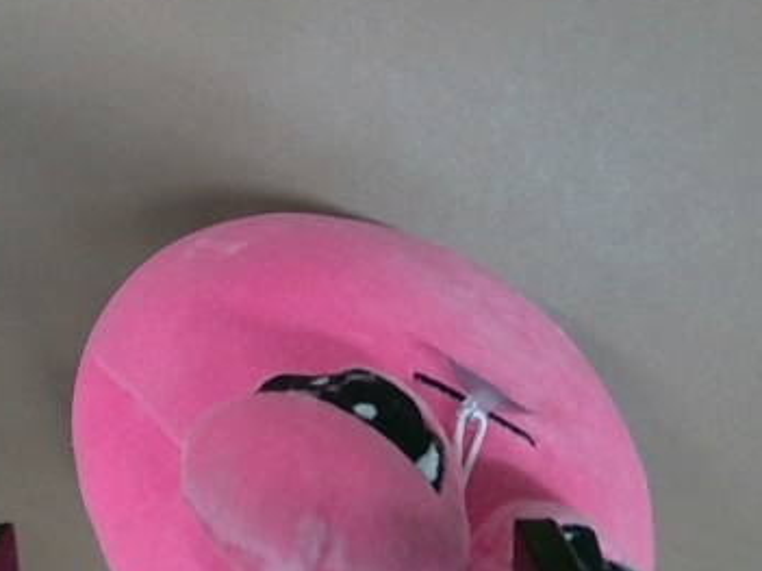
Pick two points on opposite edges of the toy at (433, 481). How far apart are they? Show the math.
True size ≈ 18.7 cm
Edges: (81, 481), (643, 481)
Apparent size = 643 - 81 = 562 px
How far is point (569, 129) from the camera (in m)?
0.31
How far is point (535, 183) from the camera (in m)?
0.31
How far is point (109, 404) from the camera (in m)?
0.23
